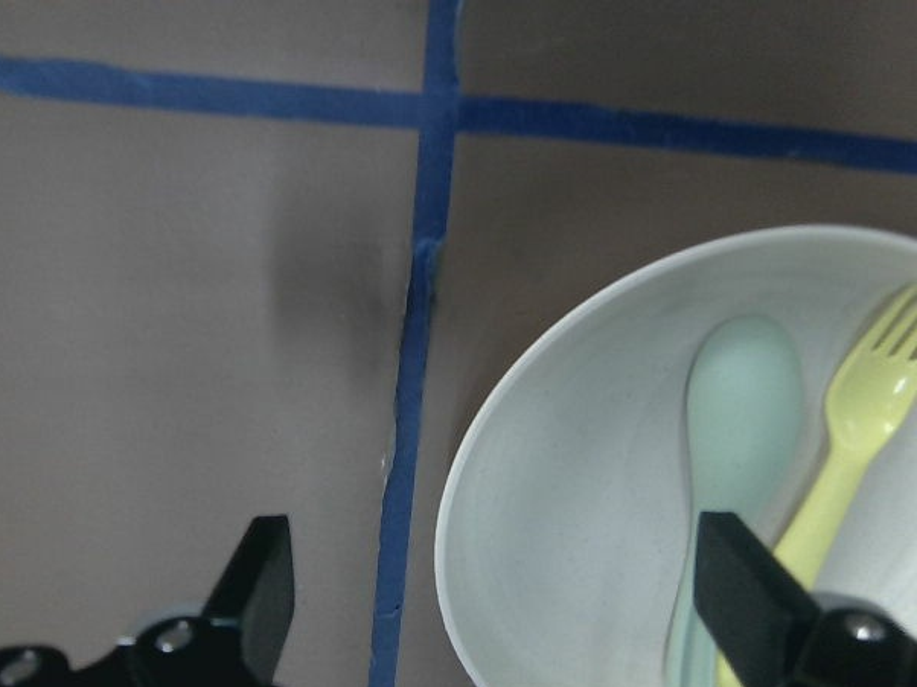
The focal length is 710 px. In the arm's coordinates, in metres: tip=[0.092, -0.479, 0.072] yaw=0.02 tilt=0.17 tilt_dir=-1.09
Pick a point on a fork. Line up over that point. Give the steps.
Fork: at (872, 392)
Going straight down, the gripper lands at: (473, 444)
Gap right in the image ≈ 0.126 m
Gap up in the image ≈ 0.003 m
Image right, in the arm's axes = (cos(yaw), sin(yaw)) = (cos(0.02), sin(0.02)) = (1.000, 0.020)
Image up, in the arm's axes = (-sin(yaw), cos(yaw)) = (-0.020, 1.000)
Move = gap right · image right + gap up · image up = 0.126 · (1.000, 0.020) + 0.003 · (-0.020, 1.000) = (0.126, 0.006) m
Target = tip + move = (0.092, -0.479) + (0.126, 0.006) = (0.218, -0.473) m
Distance to move = √(0.126² + 0.006²) = 0.126 m
Lined up already (within 0.02 m)? 0.126 ≥ 0.02, so no
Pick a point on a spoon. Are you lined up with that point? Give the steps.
Spoon: at (745, 410)
Going straight down, the gripper lands at: (473, 444)
Gap right in the image ≈ 0.084 m
Gap up in the image ≈ 0.001 m
Image right, in the arm's axes = (cos(yaw), sin(yaw)) = (cos(0.02), sin(0.02)) = (1.000, 0.020)
Image up, in the arm's axes = (-sin(yaw), cos(yaw)) = (-0.020, 1.000)
Move = gap right · image right + gap up · image up = 0.084 · (1.000, 0.020) + 0.001 · (-0.020, 1.000) = (0.084, 0.003) m
Target = tip + move = (0.092, -0.479) + (0.084, 0.003) = (0.176, -0.476) m
Distance to move = √(0.084² + 0.003²) = 0.084 m
Lined up (within 0.02 m)? 0.084 ≥ 0.02, so no
